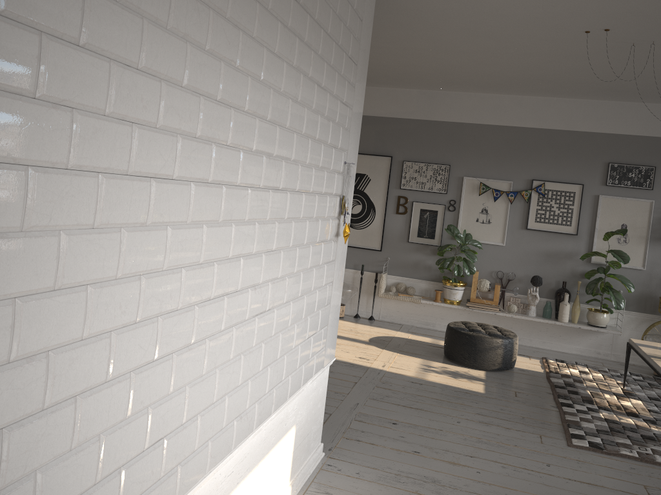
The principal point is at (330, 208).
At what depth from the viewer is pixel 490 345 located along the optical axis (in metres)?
5.55

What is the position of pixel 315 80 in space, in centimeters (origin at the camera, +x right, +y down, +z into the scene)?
(-6, -56, 247)

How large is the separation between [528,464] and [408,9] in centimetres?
325

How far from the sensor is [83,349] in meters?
1.22

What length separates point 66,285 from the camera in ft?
3.76

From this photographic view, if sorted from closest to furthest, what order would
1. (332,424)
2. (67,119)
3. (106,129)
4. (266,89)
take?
(67,119), (106,129), (266,89), (332,424)

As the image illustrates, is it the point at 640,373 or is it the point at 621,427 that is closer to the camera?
the point at 621,427

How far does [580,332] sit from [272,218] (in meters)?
5.74

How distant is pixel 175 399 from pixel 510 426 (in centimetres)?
332

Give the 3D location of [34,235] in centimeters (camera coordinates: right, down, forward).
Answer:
(-55, 5, 105)

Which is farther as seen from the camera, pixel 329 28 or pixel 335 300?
pixel 335 300

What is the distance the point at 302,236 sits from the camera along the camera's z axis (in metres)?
2.53

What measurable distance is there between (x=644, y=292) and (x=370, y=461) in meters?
4.64

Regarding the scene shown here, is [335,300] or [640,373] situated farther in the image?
[640,373]

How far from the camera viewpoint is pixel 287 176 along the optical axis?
7.44 ft

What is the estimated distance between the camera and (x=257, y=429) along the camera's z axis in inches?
89.7

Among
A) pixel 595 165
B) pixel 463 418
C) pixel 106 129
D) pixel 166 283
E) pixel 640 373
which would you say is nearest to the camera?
pixel 106 129

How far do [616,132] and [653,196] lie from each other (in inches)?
33.0

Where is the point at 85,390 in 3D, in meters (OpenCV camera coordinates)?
(-0.53, 0.40, 1.24)

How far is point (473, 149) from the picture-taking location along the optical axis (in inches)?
279

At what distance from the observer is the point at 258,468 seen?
242 cm

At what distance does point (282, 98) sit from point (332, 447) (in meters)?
2.36

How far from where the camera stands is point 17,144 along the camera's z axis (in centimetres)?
99
